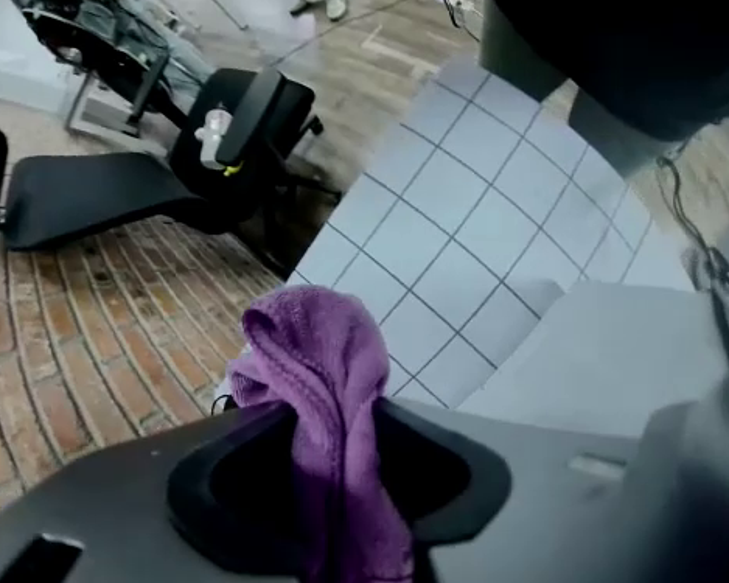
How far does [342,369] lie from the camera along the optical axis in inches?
3.79

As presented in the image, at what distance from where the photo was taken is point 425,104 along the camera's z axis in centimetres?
21.7

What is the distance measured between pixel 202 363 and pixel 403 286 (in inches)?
16.77

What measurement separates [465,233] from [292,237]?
3.138 feet

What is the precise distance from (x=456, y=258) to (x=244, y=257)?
37.38 inches

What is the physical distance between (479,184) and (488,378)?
204mm

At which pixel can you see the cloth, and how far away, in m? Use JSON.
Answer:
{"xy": [320, 400], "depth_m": 0.084}

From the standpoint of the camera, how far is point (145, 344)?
325 mm

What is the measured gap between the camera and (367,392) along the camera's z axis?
0.097 metres

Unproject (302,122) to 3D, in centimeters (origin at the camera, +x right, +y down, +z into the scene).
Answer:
(-17.7, -52.2, 60.4)

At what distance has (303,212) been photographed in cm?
103.0

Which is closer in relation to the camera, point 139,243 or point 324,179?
point 139,243

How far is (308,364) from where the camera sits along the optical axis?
89 millimetres

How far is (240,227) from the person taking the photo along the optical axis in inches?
41.74

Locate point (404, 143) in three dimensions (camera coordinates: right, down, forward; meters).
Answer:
(0.047, -0.158, 0.228)

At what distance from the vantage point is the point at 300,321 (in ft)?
0.307

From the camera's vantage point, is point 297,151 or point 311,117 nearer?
point 311,117

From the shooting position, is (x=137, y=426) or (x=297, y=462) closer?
(x=297, y=462)
